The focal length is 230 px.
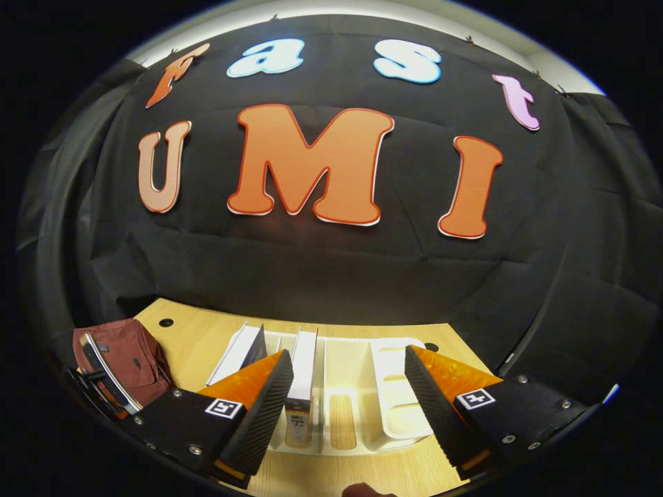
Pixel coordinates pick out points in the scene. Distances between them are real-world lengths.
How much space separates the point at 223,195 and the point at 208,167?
0.091 meters

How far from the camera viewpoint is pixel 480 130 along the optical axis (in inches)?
15.90

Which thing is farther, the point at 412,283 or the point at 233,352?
the point at 412,283

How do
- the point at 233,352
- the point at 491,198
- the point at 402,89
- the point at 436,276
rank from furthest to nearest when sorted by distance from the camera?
the point at 436,276
the point at 491,198
the point at 402,89
the point at 233,352

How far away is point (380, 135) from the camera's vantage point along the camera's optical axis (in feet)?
1.346

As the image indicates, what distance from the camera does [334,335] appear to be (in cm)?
63.6

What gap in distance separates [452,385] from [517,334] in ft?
3.496

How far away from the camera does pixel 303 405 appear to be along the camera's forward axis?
0.179m

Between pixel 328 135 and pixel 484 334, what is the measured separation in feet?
3.083

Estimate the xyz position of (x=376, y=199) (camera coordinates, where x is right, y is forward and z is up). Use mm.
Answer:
(97, 466, 121)

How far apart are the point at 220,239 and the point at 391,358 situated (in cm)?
49.7

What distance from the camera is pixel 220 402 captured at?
6.4 centimetres

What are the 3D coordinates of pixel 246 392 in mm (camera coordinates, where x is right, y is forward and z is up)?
(-42, 83, -80)

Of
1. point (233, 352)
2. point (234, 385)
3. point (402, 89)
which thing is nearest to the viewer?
point (234, 385)

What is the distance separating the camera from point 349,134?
1.349ft

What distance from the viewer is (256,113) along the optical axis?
400 millimetres

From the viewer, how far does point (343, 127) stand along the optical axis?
40.7 cm

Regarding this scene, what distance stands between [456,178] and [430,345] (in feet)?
1.792

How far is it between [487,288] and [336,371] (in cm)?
57.4

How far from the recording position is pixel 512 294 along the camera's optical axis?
1.982 ft

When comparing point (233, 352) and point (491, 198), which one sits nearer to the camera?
point (233, 352)

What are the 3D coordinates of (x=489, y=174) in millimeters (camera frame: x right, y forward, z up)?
(400, 439, 220)

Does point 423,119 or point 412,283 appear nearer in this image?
point 423,119
